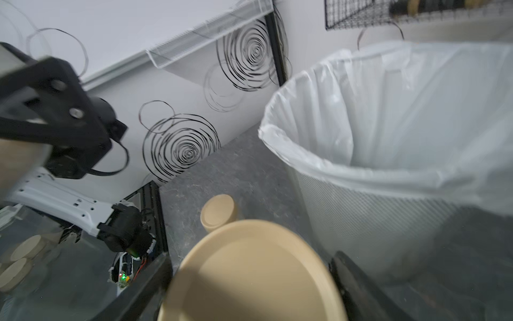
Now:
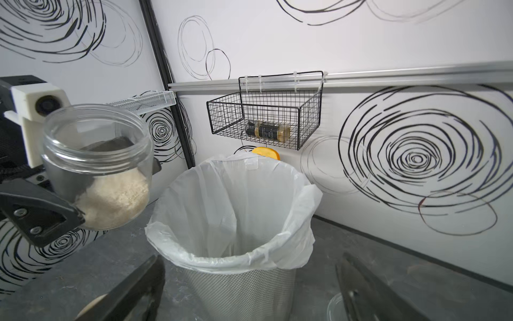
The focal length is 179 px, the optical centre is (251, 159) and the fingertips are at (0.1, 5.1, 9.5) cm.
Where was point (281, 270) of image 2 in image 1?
[470, 210]
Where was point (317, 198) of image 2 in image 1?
out of view
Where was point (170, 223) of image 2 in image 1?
[284, 130]
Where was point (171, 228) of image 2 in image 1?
[286, 134]
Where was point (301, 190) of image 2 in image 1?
out of view
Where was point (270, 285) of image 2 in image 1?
[432, 226]
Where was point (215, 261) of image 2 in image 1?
[368, 173]
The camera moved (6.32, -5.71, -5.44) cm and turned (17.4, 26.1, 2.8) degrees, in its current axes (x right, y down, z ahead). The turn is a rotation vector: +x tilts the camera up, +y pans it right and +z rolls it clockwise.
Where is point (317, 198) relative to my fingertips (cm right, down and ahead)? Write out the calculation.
Same point in image 1: out of view, so can't triangulate
Depth ≈ 27.5 cm
Right of the camera ≈ 10.1 cm
Down from the camera ≈ 5.5 cm
Offset = (right, down, depth) − fingertips = (10.1, 5.5, 27.5) − (0.1, 5.1, 9.5) = (10.0, 0.4, 18.0) cm
Would the fingertips close on that exact spot? no
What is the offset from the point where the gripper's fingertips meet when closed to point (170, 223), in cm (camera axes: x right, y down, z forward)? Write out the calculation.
Same point in image 1: (284, 130)
Lens distortion: small, but non-square pixels can throw off triangulation
Depth ≈ 30.3 cm
Right of the camera ≈ -13.7 cm
Down from the camera ≈ 10.0 cm
Offset = (right, down, depth) − fingertips = (-13.7, 10.0, 30.3) − (0.1, 5.1, 9.5) = (-13.8, 4.9, 20.8) cm
Would the fingertips close on that exact spot? no
